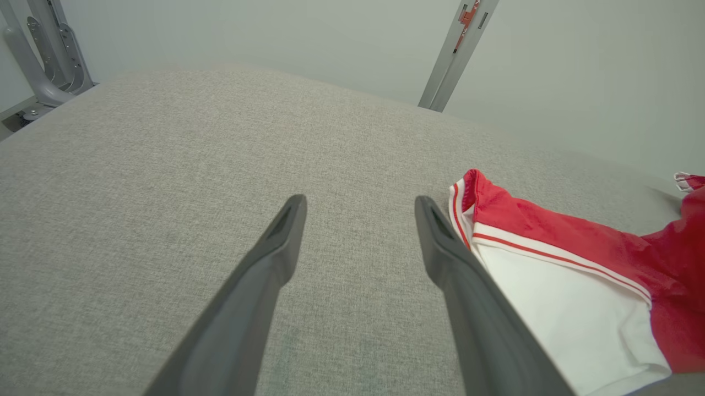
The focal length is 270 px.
I want to know how far the spot at pixel (318,366) is from the camera. (in cm) Tell me briefly.
Answer:
Close to 15.7 centimetres.
From the camera, how far is the spot at pixel (432,134)? (in cm) Answer in a sentence.
Answer:
The depth is 36.7 centimetres.
Estimate the distance between the camera and the spot at pixel (319,105). (in cm) Tell me briefly.
Answer:
35.7 centimetres, roughly.
